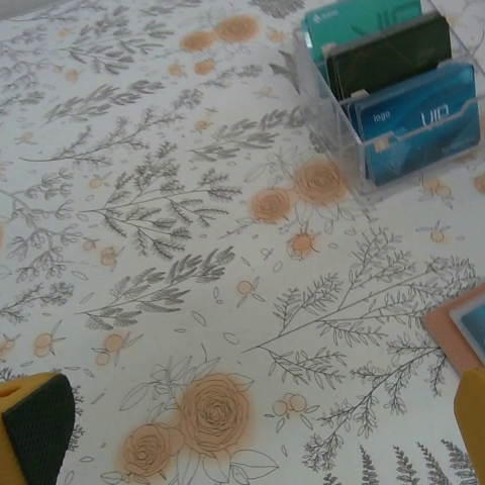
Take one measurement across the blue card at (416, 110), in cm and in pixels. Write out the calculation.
Actual span ≈ 5.9 cm
Edges: (405, 81), (436, 160)
Span in the image = √((436 - 405)² + (160 - 81)²) = 85 px
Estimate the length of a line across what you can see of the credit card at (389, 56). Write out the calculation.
Actual span ≈ 3.5 cm
Edges: (380, 31), (398, 81)
Span in the image = √((398 - 380)² + (81 - 31)²) = 53 px
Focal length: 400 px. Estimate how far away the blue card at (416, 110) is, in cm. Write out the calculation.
Distance = focal length × actual span / span in the image = 400 × 5.9 / 85 = 27.8 cm
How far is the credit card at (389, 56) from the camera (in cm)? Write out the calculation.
Distance = focal length × actual span / span in the image = 400 × 3.5 / 53 = 26.4 cm
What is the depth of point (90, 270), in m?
0.277
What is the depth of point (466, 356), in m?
0.225
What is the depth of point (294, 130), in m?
0.317
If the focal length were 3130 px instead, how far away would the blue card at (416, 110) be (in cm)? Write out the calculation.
Distance = focal length × actual span / span in the image = 3130 × 5.9 / 85 = 217.3 cm
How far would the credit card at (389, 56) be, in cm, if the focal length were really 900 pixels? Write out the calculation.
Distance = focal length × actual span / span in the image = 900 × 3.5 / 53 = 59.4 cm
